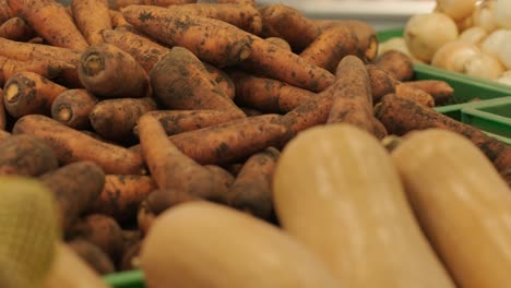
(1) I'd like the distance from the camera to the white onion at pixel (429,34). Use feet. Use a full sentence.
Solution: The scene depth at the white onion at pixel (429,34) is 5.2 ft.
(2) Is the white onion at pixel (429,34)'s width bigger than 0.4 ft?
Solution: no
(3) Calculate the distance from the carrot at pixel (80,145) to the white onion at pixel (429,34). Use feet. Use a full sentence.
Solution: Going straight from the carrot at pixel (80,145) to the white onion at pixel (429,34) covers 2.4 ft.
